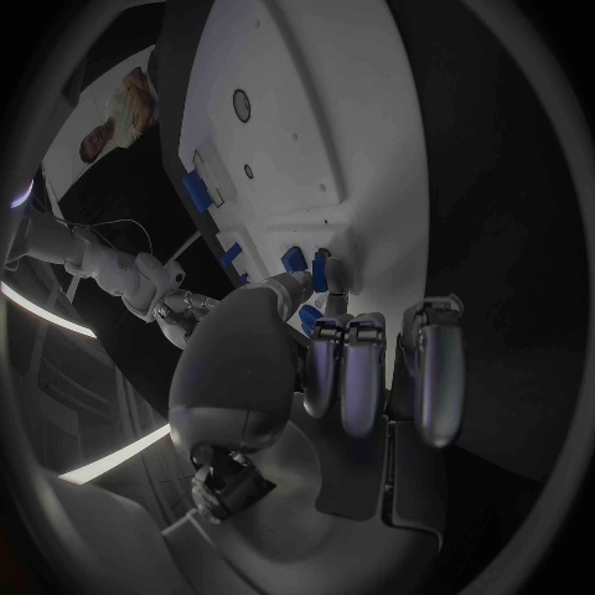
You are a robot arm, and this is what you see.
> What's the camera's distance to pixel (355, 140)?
Its depth is about 0.075 m.
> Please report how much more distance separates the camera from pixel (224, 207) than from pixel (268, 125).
Estimated 0.162 m.
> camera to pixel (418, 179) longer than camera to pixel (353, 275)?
no
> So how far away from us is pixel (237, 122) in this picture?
It's roughly 0.107 m from the lens.
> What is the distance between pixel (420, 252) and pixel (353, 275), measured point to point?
~0.055 m
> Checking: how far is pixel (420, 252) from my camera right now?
0.087 m from the camera.
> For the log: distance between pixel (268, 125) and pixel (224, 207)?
It's about 0.195 m.
